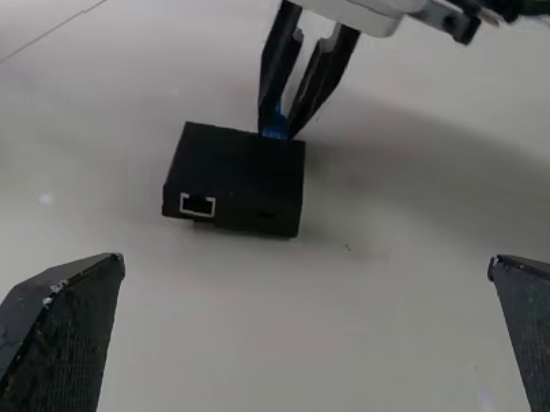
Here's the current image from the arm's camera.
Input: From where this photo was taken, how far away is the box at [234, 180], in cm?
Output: 20.9 centimeters.
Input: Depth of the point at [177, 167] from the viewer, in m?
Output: That's 0.209 meters.
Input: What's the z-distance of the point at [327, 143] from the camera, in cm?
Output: 24.4 centimeters.
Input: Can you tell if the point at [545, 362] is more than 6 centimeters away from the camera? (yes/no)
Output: yes
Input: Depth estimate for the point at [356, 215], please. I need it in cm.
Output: Roughly 21.6 centimeters from the viewpoint.
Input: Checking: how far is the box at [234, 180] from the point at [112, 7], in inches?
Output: Estimated: 6.5 inches.
